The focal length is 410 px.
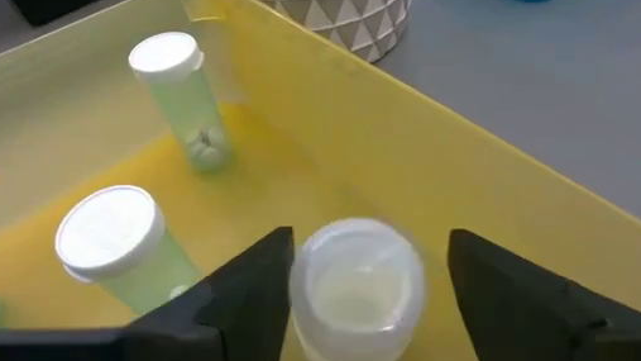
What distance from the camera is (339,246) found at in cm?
9.7

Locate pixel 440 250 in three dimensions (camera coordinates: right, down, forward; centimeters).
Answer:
(4.7, 2.7, 15.8)

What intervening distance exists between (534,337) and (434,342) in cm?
8.0

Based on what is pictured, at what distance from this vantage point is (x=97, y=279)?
10.4 cm

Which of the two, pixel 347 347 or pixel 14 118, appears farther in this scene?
pixel 14 118

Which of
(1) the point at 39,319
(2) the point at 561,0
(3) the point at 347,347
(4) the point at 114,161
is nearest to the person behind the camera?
(3) the point at 347,347

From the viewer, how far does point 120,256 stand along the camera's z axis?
4.05 inches

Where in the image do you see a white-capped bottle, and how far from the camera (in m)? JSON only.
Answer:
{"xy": [357, 300], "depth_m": 0.094}

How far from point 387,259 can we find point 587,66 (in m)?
0.202

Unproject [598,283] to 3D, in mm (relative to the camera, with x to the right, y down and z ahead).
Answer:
(74, 27, 105)

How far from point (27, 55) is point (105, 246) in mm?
110

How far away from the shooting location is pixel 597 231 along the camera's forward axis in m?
0.098

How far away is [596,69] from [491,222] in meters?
0.156

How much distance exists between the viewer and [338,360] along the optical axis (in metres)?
0.094

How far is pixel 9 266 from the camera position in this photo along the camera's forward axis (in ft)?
0.588

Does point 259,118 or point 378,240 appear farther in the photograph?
point 259,118

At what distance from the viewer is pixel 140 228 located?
108mm

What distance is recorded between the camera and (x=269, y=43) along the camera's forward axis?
0.571 ft
